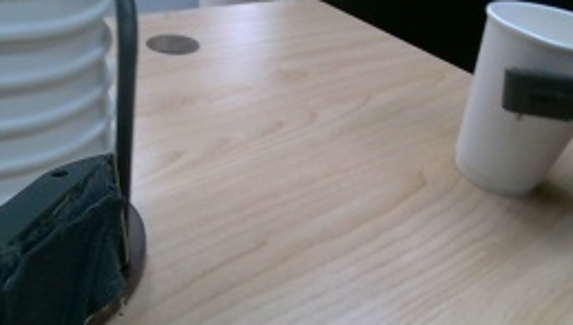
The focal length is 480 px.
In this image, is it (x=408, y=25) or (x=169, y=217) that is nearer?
(x=169, y=217)

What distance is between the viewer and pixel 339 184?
1.012 feet

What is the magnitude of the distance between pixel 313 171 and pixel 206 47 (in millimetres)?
210

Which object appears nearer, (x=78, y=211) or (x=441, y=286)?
(x=78, y=211)

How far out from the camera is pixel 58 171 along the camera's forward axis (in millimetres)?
87

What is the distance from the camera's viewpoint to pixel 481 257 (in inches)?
10.52

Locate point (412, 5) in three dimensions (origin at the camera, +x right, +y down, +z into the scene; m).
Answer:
(0.372, -0.463, 1.404)

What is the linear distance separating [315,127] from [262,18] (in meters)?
0.240

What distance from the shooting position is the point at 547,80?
9.98 inches

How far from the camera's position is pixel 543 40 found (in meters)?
0.255

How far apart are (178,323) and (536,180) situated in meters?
0.249

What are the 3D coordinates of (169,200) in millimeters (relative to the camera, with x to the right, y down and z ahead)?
(-66, 21, 275)

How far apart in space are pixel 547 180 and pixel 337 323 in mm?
218

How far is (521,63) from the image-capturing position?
26.7cm

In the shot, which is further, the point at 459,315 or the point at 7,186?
the point at 459,315

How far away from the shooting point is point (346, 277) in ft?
0.796

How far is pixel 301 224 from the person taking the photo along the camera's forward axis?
0.893 ft

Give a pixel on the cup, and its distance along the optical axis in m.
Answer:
[509,147], 0.301 m
